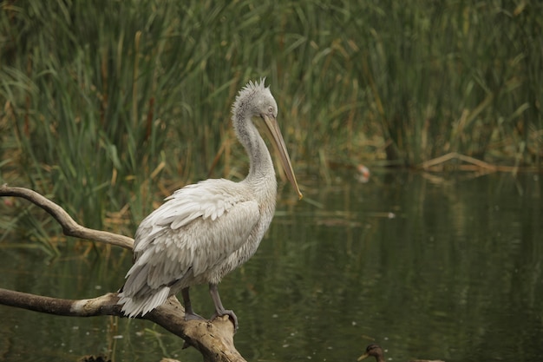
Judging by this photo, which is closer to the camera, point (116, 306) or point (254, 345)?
point (116, 306)

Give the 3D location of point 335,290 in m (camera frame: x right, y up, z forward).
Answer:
(0.42, -0.71, 15.20)

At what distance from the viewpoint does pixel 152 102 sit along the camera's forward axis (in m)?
16.0

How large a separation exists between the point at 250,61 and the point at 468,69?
4.15m

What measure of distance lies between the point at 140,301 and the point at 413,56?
13859mm

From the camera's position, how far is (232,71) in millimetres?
19109

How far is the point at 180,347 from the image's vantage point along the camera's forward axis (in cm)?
1262

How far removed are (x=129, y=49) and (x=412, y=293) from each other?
2.75m

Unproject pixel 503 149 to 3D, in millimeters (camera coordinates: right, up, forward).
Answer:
(2688, 362, 26984)

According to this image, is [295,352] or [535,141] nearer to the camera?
[295,352]

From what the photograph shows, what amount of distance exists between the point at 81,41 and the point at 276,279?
2.26 metres

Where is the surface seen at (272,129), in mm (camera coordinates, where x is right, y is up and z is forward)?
(7, 267, 12133)

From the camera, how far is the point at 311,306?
14367 mm

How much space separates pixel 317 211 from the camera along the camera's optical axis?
797 inches

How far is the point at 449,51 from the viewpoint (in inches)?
957

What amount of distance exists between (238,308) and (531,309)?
6.00 ft

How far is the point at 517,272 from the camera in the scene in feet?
53.5

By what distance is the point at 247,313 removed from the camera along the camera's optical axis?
45.4ft

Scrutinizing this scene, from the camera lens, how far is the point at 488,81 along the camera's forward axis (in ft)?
80.4

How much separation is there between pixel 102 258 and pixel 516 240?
3.58m

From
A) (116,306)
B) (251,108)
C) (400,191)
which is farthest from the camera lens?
(400,191)

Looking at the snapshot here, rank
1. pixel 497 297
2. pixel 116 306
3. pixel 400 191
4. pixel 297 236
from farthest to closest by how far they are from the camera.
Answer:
pixel 400 191 > pixel 297 236 > pixel 497 297 > pixel 116 306
